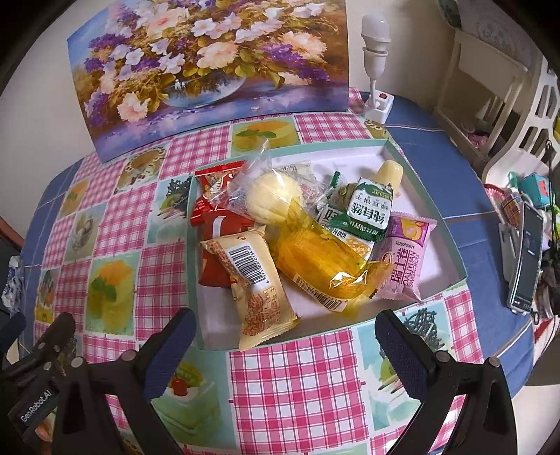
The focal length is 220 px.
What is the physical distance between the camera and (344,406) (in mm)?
155

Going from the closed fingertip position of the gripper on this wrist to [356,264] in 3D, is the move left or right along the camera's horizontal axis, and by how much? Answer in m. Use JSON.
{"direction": "right", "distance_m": 0.059}

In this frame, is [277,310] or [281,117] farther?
[281,117]

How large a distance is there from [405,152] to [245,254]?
0.326 metres

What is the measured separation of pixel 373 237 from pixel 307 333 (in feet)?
0.357

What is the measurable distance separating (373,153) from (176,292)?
0.337m

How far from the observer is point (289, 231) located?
18.0 cm

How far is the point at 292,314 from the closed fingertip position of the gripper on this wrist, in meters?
0.058

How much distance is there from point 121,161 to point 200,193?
0.973 ft

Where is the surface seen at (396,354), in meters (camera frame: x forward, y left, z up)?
(0.076, -0.050, -0.047)

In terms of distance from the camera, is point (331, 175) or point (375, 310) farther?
point (331, 175)

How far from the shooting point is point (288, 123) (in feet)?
1.130

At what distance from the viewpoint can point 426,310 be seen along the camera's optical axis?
19.2cm

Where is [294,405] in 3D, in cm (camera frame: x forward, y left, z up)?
(15.9, -1.0, -14.8)

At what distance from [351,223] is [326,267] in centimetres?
5.5

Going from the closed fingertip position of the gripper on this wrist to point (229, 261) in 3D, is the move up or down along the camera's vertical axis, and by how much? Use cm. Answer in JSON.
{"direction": "up", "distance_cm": 2.5}

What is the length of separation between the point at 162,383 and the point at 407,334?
0.102 metres

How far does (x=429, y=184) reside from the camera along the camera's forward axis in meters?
0.269

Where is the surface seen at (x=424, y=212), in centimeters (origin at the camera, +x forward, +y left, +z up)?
(23.6, -18.5, 4.5)

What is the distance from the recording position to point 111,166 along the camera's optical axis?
35.0 cm

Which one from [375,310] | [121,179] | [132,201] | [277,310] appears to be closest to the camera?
[277,310]

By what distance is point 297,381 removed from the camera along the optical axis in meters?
0.173

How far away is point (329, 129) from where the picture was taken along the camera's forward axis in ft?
1.088

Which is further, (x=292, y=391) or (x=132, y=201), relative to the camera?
(x=132, y=201)

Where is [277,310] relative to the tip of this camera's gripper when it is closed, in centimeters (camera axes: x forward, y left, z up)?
(3.3, 0.6, -1.4)

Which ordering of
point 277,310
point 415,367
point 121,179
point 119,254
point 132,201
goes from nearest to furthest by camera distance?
point 415,367
point 277,310
point 119,254
point 132,201
point 121,179

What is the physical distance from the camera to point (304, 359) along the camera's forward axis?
0.183 m
